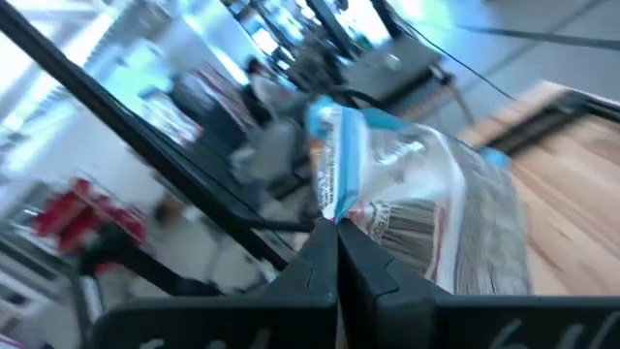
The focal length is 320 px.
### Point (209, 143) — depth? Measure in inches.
156.6 inches

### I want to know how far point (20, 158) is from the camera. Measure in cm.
389.8 centimetres

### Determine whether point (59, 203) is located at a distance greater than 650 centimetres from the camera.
Nope

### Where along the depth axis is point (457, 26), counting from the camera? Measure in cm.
387.3 centimetres

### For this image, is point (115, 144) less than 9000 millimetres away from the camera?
Yep

